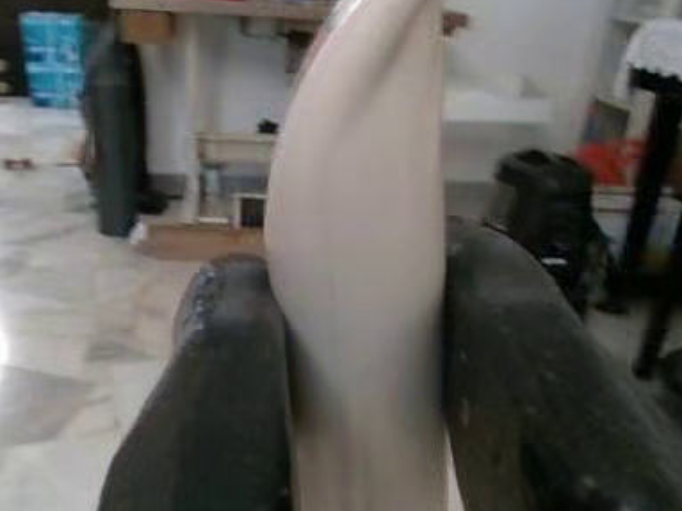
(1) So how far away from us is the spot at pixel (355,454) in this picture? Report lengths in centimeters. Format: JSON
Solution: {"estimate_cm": 8.8}
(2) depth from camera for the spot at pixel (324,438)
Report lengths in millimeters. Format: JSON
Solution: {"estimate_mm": 88}
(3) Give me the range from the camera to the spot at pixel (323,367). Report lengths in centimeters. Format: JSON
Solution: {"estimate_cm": 8.4}
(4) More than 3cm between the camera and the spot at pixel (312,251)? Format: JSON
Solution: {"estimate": true}
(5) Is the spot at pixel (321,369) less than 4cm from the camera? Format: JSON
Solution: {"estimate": false}
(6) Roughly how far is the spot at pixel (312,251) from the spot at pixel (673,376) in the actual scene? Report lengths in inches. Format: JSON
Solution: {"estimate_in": 46.9}
